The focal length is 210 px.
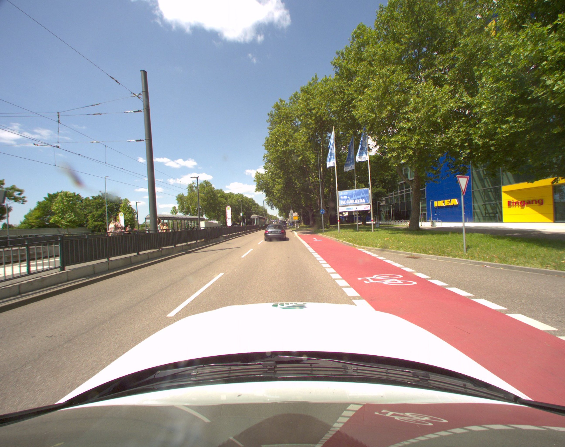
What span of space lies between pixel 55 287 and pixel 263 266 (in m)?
5.18

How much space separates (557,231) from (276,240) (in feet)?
78.2

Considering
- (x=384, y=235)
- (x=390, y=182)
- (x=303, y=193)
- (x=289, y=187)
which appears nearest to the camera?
(x=384, y=235)

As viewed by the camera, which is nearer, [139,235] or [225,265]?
[225,265]

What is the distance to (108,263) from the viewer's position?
6863 millimetres

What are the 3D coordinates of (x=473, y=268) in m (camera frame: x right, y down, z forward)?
(5.59, 1.37, 6.33)

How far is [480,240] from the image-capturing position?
34.3 feet

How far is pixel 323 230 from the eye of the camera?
28802 millimetres

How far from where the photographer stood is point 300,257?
9151 mm

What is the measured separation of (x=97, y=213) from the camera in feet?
228

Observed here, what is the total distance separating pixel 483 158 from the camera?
13.6 m

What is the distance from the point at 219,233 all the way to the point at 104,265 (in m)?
12.3

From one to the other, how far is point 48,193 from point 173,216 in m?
73.3

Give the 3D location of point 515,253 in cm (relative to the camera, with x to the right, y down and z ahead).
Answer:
(801, 108, 740)

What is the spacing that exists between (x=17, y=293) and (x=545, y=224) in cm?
3851

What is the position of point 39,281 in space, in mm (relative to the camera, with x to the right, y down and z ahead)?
(-5790, 1358, 4953)

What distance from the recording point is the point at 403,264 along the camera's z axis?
279 inches

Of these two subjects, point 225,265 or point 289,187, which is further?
point 289,187

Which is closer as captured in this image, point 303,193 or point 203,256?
point 203,256

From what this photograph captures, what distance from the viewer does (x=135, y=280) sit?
19.6ft

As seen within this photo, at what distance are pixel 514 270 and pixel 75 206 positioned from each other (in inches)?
2056

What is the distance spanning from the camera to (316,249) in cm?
1142

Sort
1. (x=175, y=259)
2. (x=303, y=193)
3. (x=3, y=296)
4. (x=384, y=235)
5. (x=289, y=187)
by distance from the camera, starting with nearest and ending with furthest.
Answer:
1. (x=3, y=296)
2. (x=175, y=259)
3. (x=384, y=235)
4. (x=289, y=187)
5. (x=303, y=193)
